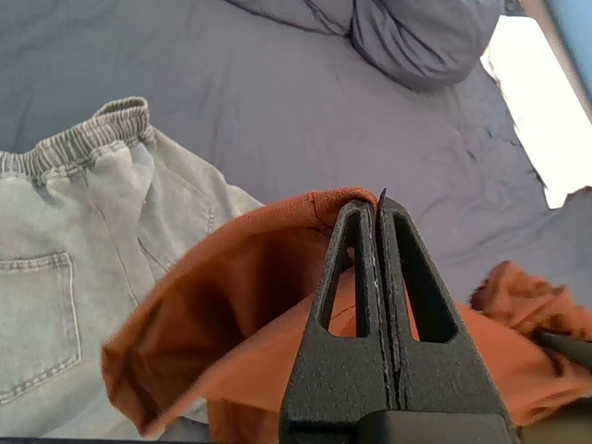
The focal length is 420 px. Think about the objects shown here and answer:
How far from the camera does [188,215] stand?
60.5cm

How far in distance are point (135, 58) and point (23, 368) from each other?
0.463 metres

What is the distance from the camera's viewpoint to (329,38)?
39.03 inches

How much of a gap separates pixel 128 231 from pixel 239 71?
0.416 m

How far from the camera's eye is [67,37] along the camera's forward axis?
0.623 meters

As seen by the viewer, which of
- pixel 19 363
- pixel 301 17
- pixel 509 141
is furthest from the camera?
pixel 509 141

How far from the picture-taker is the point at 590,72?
64.30 inches

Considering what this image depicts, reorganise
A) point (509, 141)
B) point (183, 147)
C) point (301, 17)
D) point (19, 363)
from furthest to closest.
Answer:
point (509, 141)
point (301, 17)
point (183, 147)
point (19, 363)

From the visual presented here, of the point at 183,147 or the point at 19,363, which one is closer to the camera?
the point at 19,363

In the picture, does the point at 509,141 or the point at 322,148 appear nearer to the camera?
the point at 322,148

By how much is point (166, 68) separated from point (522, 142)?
3.890 feet

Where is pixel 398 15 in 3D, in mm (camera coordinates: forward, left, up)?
(961, -243, 489)

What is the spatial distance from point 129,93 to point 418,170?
2.142ft

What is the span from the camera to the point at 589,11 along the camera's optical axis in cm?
162.0

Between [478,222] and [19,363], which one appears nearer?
[19,363]

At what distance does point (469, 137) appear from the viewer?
1180 mm

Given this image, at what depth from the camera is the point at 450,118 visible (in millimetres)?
1169

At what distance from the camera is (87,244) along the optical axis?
500mm

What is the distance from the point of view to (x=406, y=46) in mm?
998

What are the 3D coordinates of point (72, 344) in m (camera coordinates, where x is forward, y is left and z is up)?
(0.472, 0.241, -0.133)

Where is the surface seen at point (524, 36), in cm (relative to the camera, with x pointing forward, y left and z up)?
(156.9, -90.8, 74.1)

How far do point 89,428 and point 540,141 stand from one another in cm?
150.3

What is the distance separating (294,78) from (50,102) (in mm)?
452
